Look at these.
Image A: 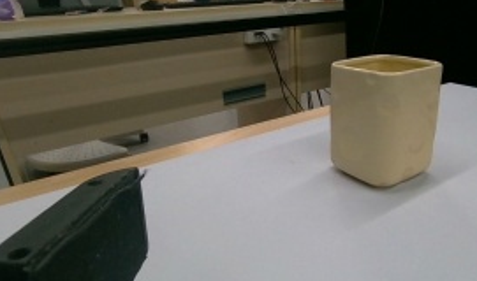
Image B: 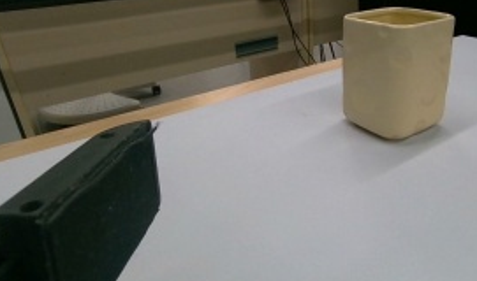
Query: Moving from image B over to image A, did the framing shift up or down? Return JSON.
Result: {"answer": "up"}
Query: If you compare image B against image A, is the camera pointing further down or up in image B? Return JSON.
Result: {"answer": "down"}
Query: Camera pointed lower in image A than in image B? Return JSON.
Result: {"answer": "no"}
